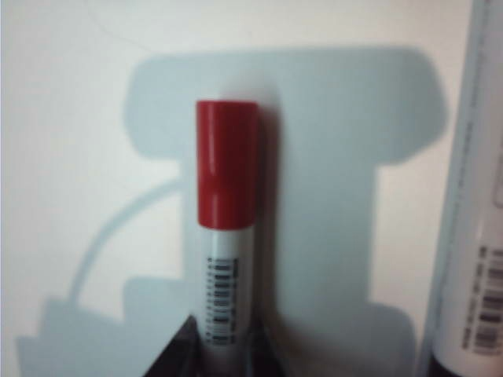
(1) How far is the red-capped marker at (228, 123) from me, looking through this camera?
a: 0.050m
b: 0.078m
Solution: b
(2) Find the distance between the barcode at (221, 270) and the camera.
a: 0.147m
b: 0.084m
c: 0.047m
Solution: b
